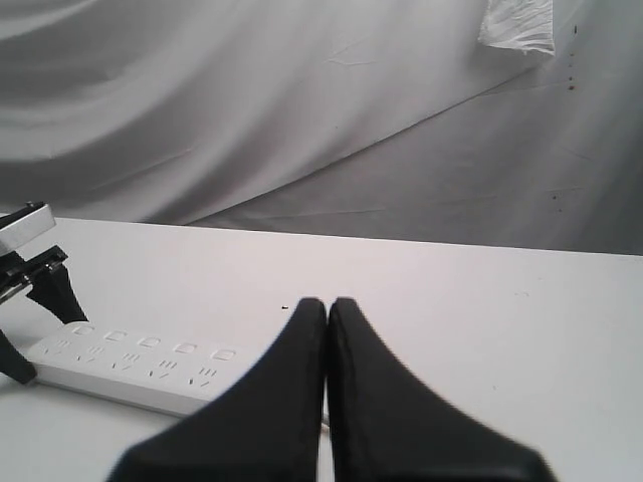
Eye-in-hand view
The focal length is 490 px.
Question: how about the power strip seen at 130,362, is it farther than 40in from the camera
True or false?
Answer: False.

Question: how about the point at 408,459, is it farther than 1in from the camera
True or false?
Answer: True.

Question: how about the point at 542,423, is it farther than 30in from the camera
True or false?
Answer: False.

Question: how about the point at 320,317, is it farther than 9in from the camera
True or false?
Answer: False.

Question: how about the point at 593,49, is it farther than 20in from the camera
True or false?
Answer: True.

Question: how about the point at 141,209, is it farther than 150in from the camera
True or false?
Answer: False.

